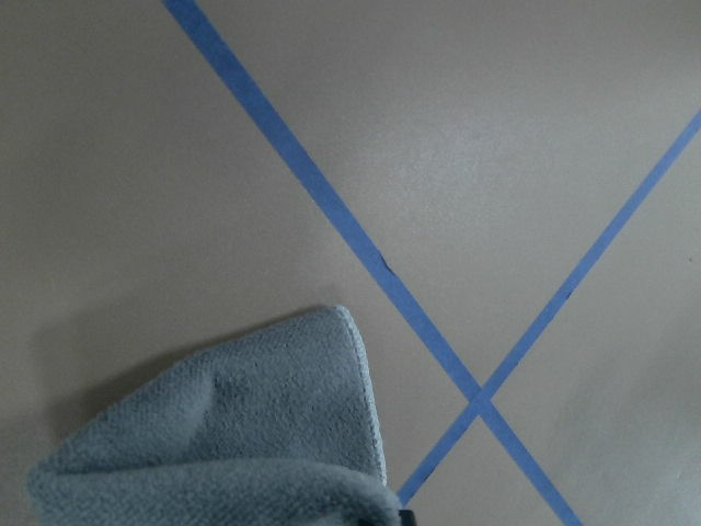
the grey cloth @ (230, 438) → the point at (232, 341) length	3.7 cm.
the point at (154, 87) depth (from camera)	18.3 cm.
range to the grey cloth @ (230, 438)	19.3 cm.
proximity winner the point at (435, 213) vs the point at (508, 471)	The point at (435, 213).
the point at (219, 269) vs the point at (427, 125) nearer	The point at (219, 269).
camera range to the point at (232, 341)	20.4 cm.
